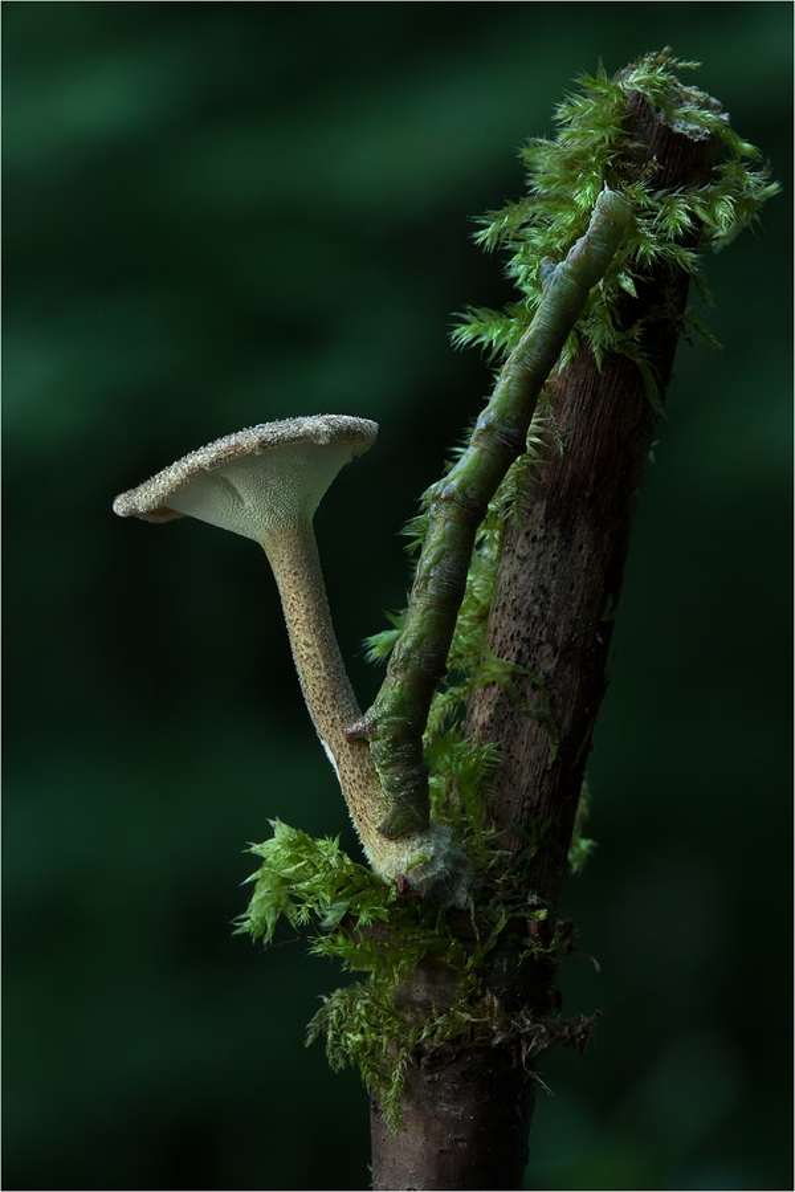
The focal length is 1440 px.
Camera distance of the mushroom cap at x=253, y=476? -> 3.7 inches
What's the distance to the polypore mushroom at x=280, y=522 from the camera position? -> 3.9 inches
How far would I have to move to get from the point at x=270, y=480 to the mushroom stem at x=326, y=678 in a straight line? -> 0.6 inches
